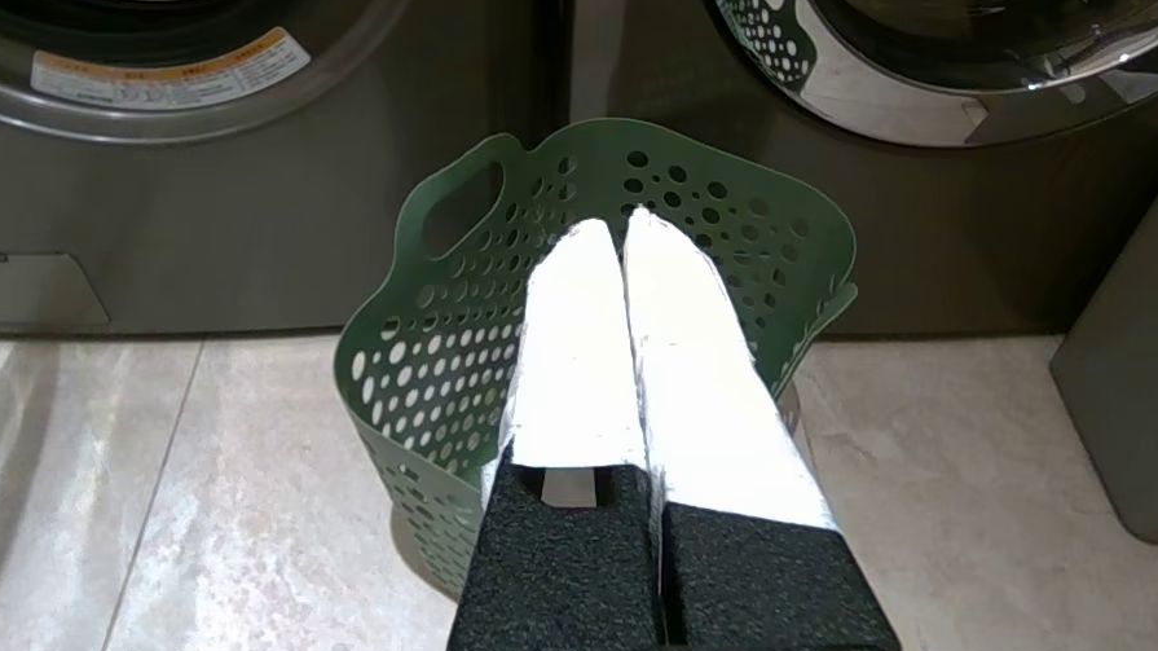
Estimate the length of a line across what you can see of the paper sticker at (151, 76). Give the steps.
Actual size ≈ 24.2 cm
Edge pixels: (34, 88), (309, 60)
Size in pixels = √((309 − 34)² + (88 − 60)²) = 276 px
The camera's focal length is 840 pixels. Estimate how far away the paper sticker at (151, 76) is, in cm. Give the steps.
Depth = focal length × actual size ÷ size in pixels = 840 × 24.2 ÷ 276 = 73.7 cm
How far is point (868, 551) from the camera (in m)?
0.807
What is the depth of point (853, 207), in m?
0.807
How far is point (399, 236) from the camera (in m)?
0.602
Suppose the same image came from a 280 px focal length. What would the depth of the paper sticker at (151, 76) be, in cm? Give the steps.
Depth = focal length × actual size ÷ size in pixels = 280 × 24.2 ÷ 276 = 24.6 cm
